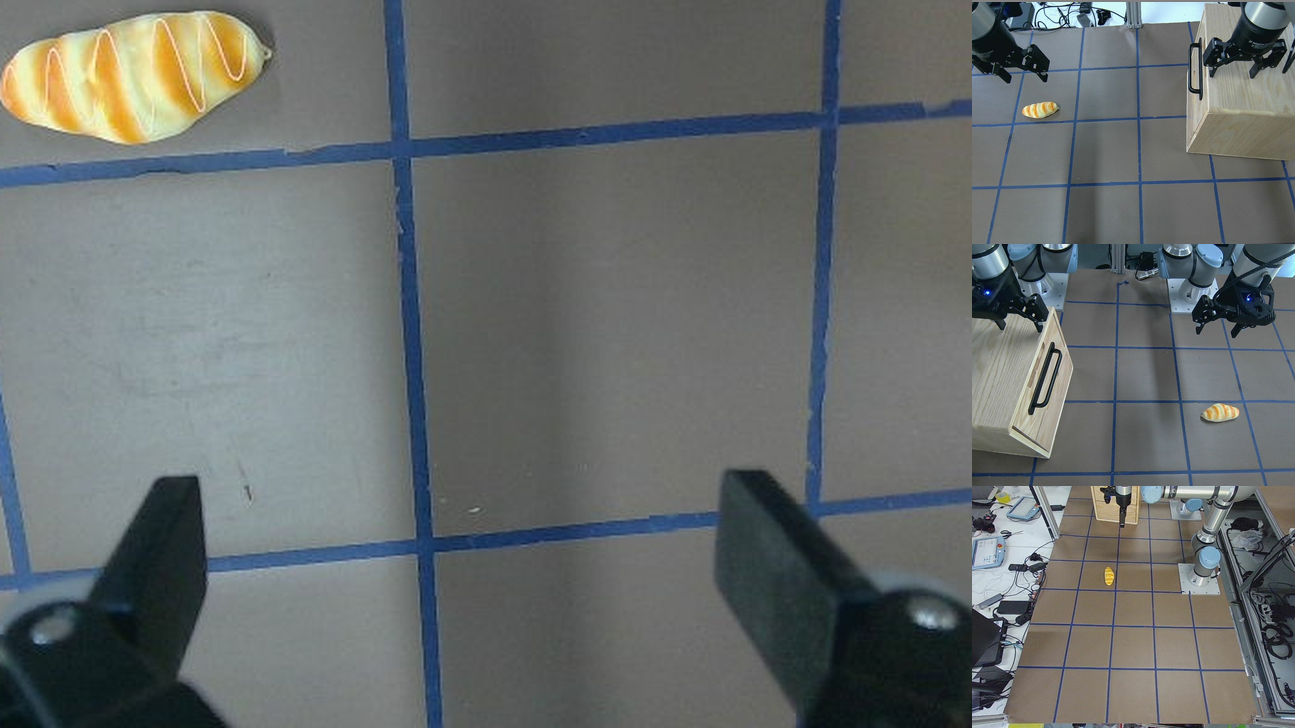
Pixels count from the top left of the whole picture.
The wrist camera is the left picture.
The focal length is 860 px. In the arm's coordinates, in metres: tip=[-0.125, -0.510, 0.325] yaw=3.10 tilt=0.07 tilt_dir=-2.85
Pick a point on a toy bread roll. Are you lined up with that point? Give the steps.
Toy bread roll: pixel (130, 76)
Spot straight below the gripper: (394, 247)
Error right in the image ≈ -0.129 m
Error up in the image ≈ 0.094 m
Image right, in the arm's axes = (cos(yaw), sin(yaw)) = (cos(3.10), sin(3.10)) = (-0.999, 0.042)
Image up, in the arm's axes = (-sin(yaw), cos(yaw)) = (-0.042, -0.999)
Move = error right * image right + error up * image up = -0.129 * (-0.999, 0.042) + 0.094 * (-0.042, -0.999) = (0.125, -0.099) m
Target = tip + move = (-0.125, -0.510) + (0.125, -0.099) = (0.000, -0.609) m
Length of the move = sqrt(0.125^2 + (-0.099)^2) = 0.159 m
Lined up (within 0.02 m)? 0.159 >= 0.02, so no
